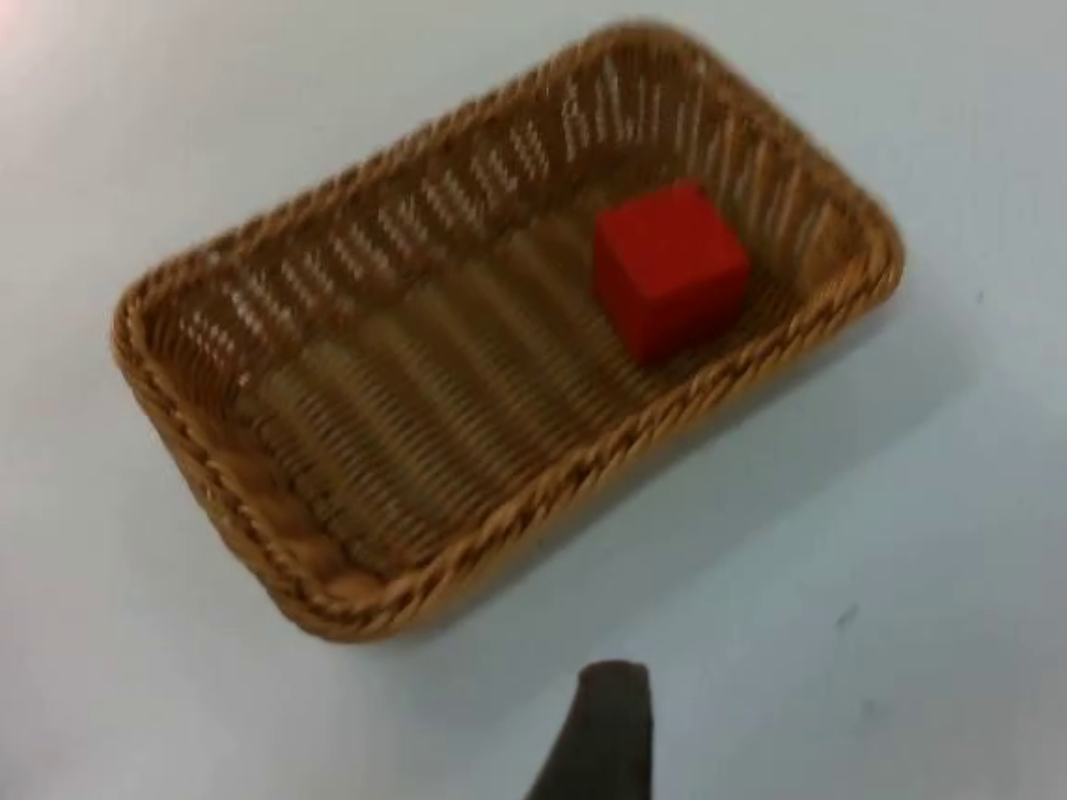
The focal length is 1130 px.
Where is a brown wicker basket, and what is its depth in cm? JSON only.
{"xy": [372, 168], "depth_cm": 50.0}
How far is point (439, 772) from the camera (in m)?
0.430
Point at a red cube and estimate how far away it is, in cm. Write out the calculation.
Location: (670, 267)
Edge pixels: (637, 199), (702, 339)
Size in pixels = √((702 − 637)² + (339 − 199)²) = 154 px
True size ≈ 6.7 cm
Distance = focal length × true size / size in pixels = 1130 × 6.7 / 154 = 49.2 cm
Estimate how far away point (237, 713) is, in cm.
44.3
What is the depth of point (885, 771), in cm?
42.7
